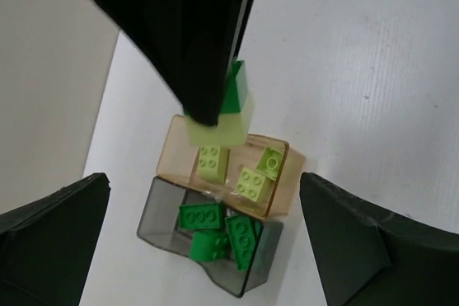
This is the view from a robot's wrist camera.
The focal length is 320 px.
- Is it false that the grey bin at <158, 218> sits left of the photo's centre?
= no
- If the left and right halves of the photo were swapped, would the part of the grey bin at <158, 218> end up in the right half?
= yes
